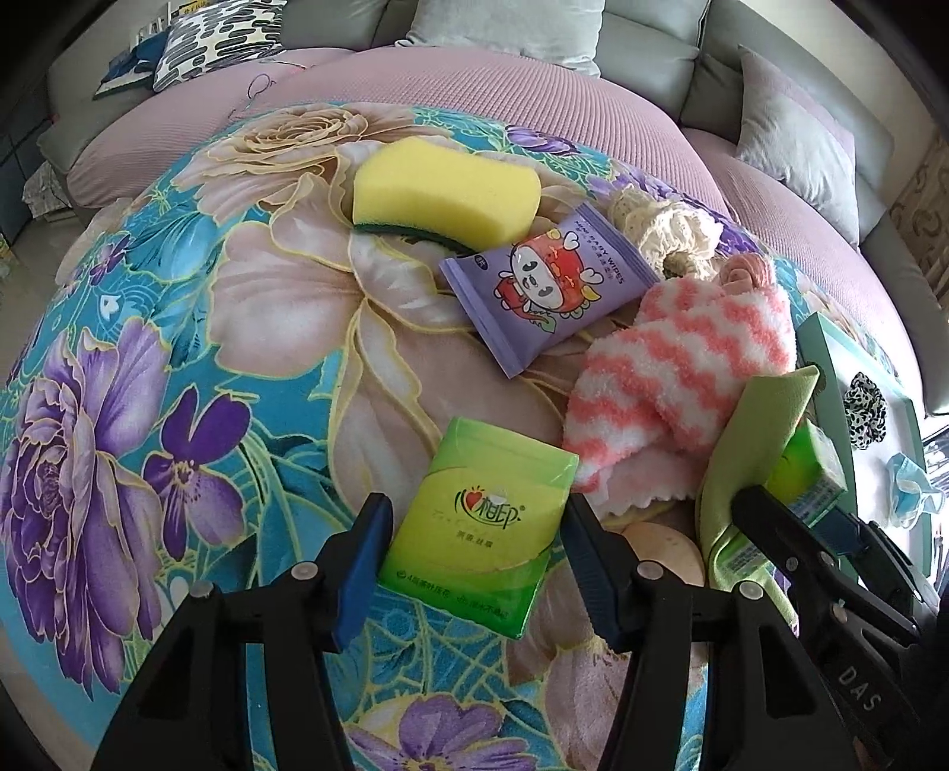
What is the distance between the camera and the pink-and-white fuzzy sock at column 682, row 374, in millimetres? 115 millimetres
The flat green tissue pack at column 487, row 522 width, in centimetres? 4.5 centimetres
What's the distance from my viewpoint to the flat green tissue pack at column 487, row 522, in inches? 4.1 inches
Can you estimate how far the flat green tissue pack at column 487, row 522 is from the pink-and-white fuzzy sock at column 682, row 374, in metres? 0.085 metres
